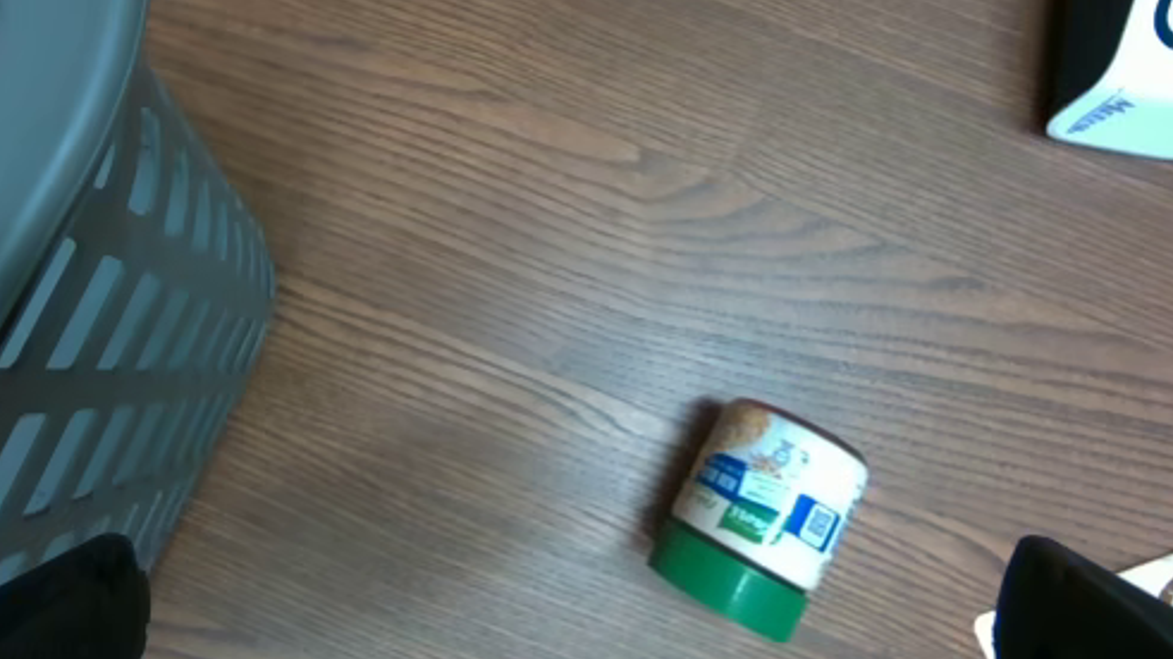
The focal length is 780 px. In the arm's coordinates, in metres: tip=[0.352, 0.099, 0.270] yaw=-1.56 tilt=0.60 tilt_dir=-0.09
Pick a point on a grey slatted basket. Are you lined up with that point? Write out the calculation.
Grey slatted basket: at (20, 268)
Where the gripper would land if lowered straight down: (495, 460)
Error right in the picture ≈ -0.066 m
Error up in the picture ≈ 0.039 m
Picture right, in the arm's axes = (cos(yaw), sin(yaw)) = (cos(-1.56), sin(-1.56)) = (0.011, -1.000)
Picture up, in the arm's axes = (-sin(yaw), cos(yaw)) = (1.000, 0.011)
Move = error right * picture right + error up * picture up = -0.066 * (0.011, -1.000) + 0.039 * (1.000, 0.011) = (0.038, 0.066) m
New position = tip + move = (0.352, 0.099) + (0.038, 0.066) = (0.390, 0.165) m
Length of the move = sqrt(0.038^2 + 0.066^2) = 0.076 m
Lined up (within 0.02 m)? 0.076 >= 0.02, so no
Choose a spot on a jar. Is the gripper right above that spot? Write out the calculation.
Jar: at (775, 488)
Where the gripper would land if lowered straight down: (495, 460)
Error right in the picture ≈ 0.111 m
Error up in the picture ≈ -0.008 m
Picture right, in the arm's axes = (cos(yaw), sin(yaw)) = (cos(-1.56), sin(-1.56)) = (0.011, -1.000)
Picture up, in the arm's axes = (-sin(yaw), cos(yaw)) = (1.000, 0.011)
Move = error right * picture right + error up * picture up = 0.111 * (0.011, -1.000) + (-0.008) * (1.000, 0.011) = (-0.007, -0.111) m
New position = tip + move = (0.352, 0.099) + (-0.007, -0.111) = (0.345, -0.012) m
Length of the move = sqrt((-0.007)^2 + (-0.111)^2) = 0.111 m
Lined up (within 0.02 m)? 0.111 >= 0.02, so no
